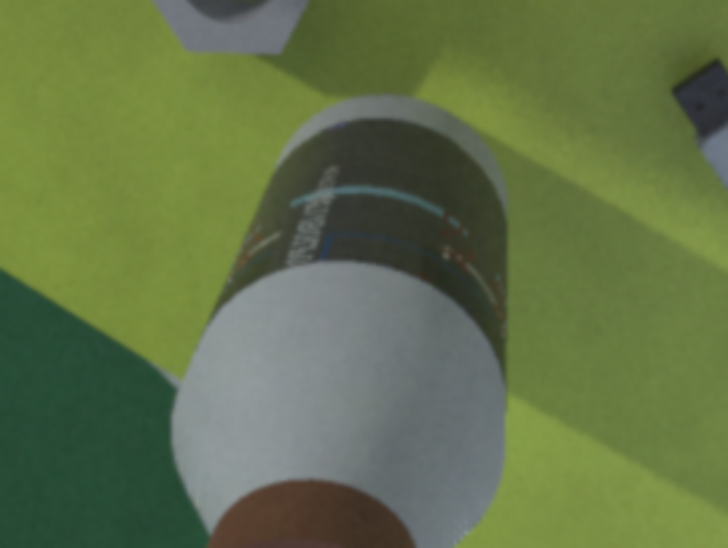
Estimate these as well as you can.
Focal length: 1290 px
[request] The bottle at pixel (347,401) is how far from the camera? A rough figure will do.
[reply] 0.19 meters.
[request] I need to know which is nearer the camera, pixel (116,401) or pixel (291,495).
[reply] Pixel (291,495) is nearer the lens.
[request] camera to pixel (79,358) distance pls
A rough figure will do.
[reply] Looks like 0.87 meters.
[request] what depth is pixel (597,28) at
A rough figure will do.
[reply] About 0.27 meters from the camera.
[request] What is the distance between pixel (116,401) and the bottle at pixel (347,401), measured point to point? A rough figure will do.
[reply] Around 0.71 meters.
